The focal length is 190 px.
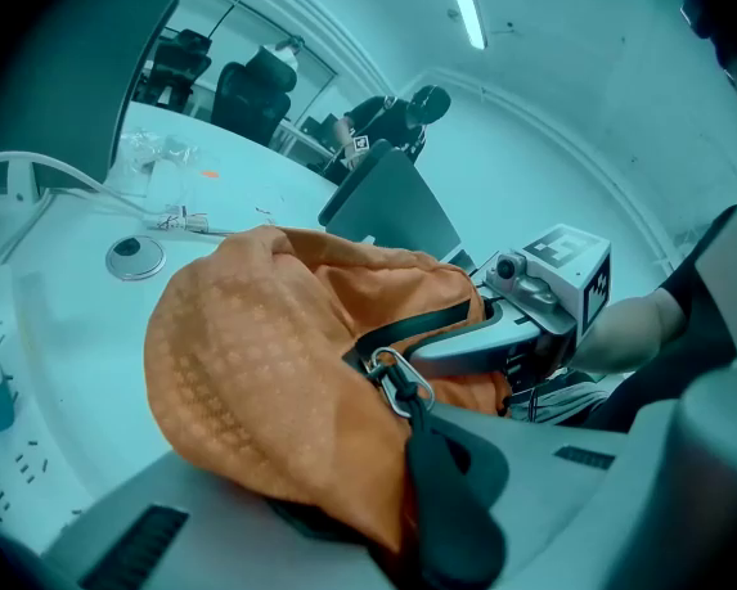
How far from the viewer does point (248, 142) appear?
55.6cm

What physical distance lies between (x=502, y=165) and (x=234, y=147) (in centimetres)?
247.2

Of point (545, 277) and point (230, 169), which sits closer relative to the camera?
point (545, 277)

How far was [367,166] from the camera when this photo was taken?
35.0 cm

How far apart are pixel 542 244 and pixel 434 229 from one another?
562 millimetres

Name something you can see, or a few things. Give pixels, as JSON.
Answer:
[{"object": "silver metal clip", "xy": [401, 375]}]

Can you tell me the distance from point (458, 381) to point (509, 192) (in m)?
2.43

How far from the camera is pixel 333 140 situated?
2.21m

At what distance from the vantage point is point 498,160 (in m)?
1.69

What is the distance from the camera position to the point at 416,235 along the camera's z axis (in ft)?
2.10

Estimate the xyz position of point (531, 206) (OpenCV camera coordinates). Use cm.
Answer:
(171.0, -95.8, 157.8)

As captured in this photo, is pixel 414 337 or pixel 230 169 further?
pixel 230 169

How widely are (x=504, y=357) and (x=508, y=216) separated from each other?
7.469ft

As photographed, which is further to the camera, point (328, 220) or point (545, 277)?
point (328, 220)

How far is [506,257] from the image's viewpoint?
0.508 ft

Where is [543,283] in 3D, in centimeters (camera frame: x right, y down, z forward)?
(14.8, -1.1, 13.0)

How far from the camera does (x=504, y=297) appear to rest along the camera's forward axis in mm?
153

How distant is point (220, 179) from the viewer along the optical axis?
29.1cm
